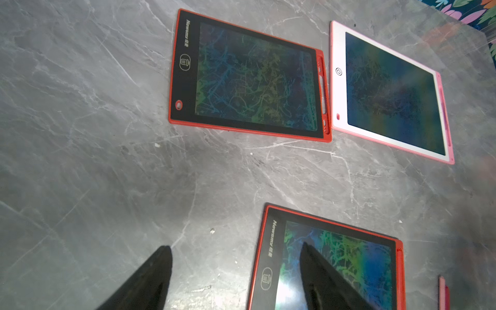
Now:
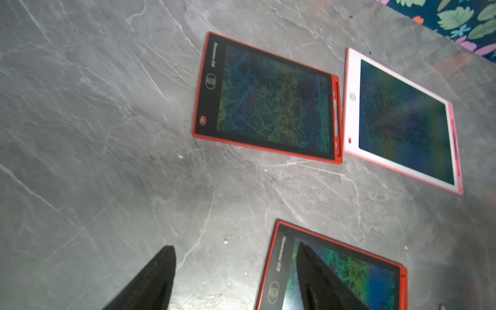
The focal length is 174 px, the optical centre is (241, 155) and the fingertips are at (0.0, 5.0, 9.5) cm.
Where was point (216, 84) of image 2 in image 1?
[192, 65]
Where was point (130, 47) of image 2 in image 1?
[91, 29]
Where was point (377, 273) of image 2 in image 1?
[372, 249]
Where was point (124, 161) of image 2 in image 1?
[93, 155]
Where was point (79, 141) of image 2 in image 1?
[39, 136]
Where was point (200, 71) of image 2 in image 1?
[172, 52]
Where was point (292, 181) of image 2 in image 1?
[280, 163]
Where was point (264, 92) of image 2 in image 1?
[244, 72]
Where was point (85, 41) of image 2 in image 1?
[37, 25]
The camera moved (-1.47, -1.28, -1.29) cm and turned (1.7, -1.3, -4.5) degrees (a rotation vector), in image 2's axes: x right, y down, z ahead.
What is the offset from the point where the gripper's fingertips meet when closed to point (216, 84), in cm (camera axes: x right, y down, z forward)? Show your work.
Same point in image 1: (192, 65)
Lens distortion: small
Without the rotation = (192, 65) rotated by (-1.7, 1.3, 4.5) degrees = (204, 69)
Parallax in y = 69 - 84 = -15 px
Pixels from centre = 69 - 155 = -86 px
Depth = (focal length × move down - pixels from centre × move ahead) / parallax = (174 × (-1.28) - (-86) × (-1.29)) / (-15) = (-222.72 - 110.94) / (-15) = -333.66 / (-15) = 22.2 cm
Right of the camera ≈ -3.2 cm
Down from the camera ≈ -8.5 cm
Offset = (right, down, depth) - fingertips = (-3.2, -8.5, 22.2) - (0.0, 5.0, 9.5) = (-3.2, -13.5, 12.7) cm
Between the fingers? no
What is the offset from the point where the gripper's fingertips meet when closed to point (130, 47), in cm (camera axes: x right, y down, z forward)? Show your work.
Same point in image 1: (91, 29)
Lens distortion: small
Without the rotation = (91, 29) rotated by (-1.7, 1.3, 4.5) degrees = (110, 28)
Parallax in x = 110 - 130 = -20 px
Pixels from centre = 110 - 241 = -131 px
Depth = (focal length × move right - pixels from centre × move ahead) / parallax = (174 × (-1.47) - (-131) × (-1.29)) / (-20) = (-255.78 - 168.99) / (-20) = -424.77 / (-20) = 21.2 cm
Right of the camera ≈ -13.6 cm
Down from the camera ≈ -12.4 cm
Offset = (right, down, depth) - fingertips = (-13.6, -12.4, 21.2) - (0.0, 5.0, 9.5) = (-13.6, -17.4, 11.7) cm
Between the fingers? no
